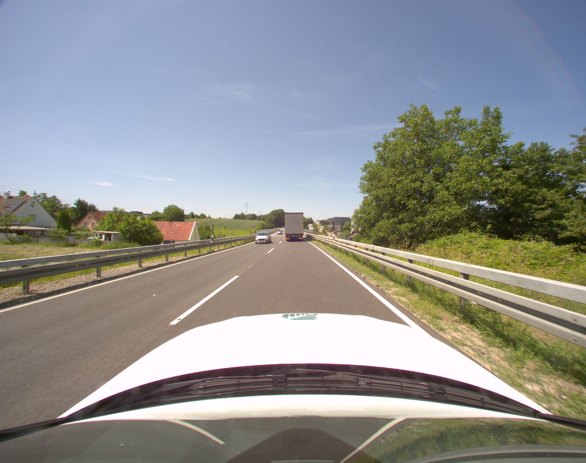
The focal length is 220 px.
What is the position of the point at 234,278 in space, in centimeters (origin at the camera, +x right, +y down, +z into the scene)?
(-207, 157, 723)

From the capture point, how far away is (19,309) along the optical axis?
181 inches

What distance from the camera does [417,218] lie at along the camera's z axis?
48.6 ft

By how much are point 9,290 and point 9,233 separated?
35209mm

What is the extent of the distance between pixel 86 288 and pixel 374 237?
20.6m

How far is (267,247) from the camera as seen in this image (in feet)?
69.0

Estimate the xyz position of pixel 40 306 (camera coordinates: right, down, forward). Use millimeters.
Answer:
(-5479, 1612, 4679)

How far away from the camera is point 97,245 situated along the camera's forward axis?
2867cm

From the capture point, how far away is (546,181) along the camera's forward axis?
1425cm

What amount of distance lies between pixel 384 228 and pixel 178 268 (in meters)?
14.5

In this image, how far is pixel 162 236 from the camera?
36.6 m

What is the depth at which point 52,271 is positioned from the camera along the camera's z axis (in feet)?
19.4

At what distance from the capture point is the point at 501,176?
1414 centimetres

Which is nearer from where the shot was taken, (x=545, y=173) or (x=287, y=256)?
(x=287, y=256)

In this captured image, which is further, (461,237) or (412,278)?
(461,237)

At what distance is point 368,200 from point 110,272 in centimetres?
2025

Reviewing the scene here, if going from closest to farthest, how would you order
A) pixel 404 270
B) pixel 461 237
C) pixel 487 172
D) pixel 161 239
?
1. pixel 404 270
2. pixel 461 237
3. pixel 487 172
4. pixel 161 239

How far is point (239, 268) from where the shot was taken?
900 centimetres

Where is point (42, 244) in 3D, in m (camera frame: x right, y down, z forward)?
(-32.35, 1.83, 27.87)

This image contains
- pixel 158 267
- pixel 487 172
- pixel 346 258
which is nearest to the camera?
pixel 158 267

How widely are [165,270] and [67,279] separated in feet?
9.51

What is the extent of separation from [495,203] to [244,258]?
15773mm

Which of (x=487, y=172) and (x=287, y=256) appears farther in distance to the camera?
(x=487, y=172)
